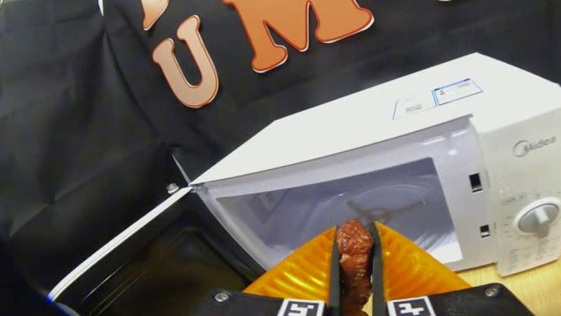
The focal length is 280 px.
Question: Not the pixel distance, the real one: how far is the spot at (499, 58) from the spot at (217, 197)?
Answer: around 23.4 inches

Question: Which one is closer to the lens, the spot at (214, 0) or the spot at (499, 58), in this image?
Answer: the spot at (499, 58)

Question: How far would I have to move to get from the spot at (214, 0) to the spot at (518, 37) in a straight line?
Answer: around 29.9 inches

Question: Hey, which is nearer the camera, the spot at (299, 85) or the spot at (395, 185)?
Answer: the spot at (395, 185)

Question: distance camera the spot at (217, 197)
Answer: around 13.1 inches

